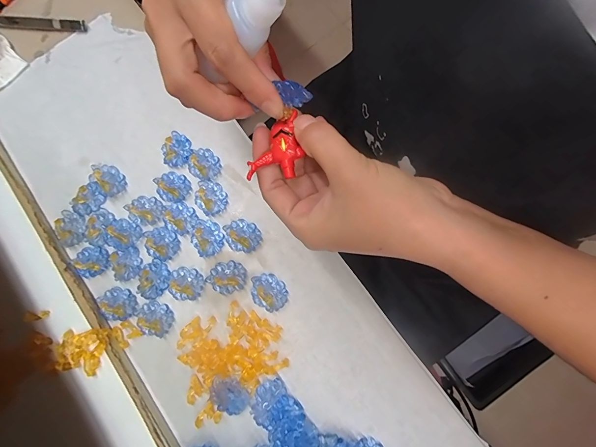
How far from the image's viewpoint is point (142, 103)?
349 mm

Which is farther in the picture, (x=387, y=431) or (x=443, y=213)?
(x=387, y=431)

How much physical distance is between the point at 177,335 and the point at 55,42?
374mm

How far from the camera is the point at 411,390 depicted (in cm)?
27.6

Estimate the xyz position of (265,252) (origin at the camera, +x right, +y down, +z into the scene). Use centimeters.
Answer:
(-3.2, 2.8, 30.6)

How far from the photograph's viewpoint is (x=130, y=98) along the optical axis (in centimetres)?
34.9

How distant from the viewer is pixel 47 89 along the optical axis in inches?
14.13

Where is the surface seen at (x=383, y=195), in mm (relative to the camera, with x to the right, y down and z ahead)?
(41, -14, 150)

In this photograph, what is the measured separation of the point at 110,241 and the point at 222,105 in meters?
0.220

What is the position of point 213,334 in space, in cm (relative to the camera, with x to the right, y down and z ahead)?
(-7.9, 10.5, 29.6)

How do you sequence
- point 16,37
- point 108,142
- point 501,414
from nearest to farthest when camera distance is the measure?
point 108,142 → point 16,37 → point 501,414

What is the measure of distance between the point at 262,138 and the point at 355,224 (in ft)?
0.254

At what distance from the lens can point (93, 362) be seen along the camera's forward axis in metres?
0.279

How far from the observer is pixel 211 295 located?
0.302 m

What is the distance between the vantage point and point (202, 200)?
319 millimetres

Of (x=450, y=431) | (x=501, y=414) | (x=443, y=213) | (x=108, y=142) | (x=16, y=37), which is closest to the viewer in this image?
(x=443, y=213)

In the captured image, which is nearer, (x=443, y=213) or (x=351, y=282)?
(x=443, y=213)

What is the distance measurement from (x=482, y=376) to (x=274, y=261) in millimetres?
885

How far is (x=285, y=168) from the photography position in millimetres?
185

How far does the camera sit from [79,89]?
1.165ft

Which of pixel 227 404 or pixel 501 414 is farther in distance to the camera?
pixel 501 414

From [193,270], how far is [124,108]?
0.654 ft

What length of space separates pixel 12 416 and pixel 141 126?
0.296 m
